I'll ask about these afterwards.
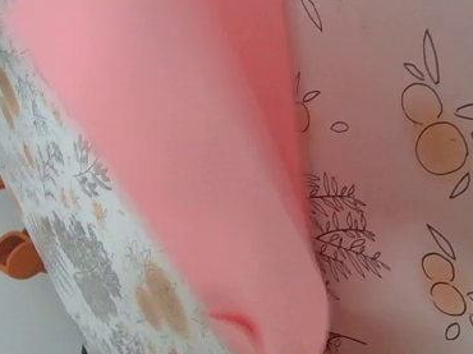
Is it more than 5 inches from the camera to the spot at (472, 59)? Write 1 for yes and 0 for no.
0

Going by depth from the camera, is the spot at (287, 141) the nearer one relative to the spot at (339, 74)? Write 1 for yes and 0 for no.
0

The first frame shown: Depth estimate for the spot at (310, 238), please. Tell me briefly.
Roughly 5.8 inches.

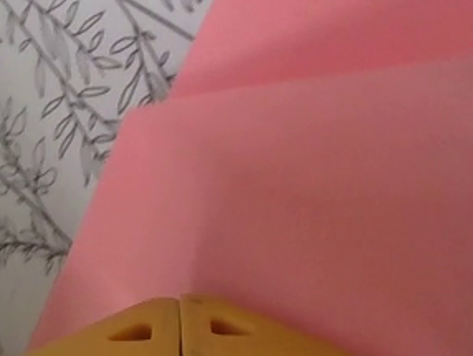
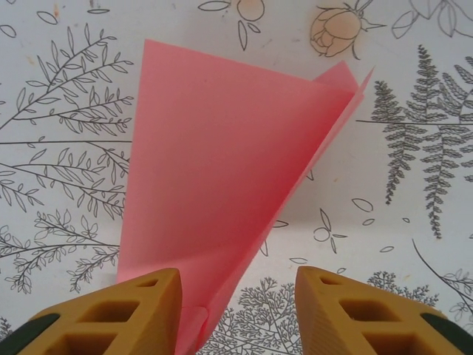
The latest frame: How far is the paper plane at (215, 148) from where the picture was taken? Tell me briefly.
Roughly 4.3 inches from the viewpoint.

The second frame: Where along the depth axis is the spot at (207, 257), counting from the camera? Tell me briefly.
The depth is 3.7 inches.

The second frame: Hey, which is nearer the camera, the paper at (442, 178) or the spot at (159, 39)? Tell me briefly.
The nearer one is the paper at (442, 178).

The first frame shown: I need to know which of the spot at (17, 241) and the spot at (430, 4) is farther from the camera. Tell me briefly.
The spot at (17, 241) is the farther one.

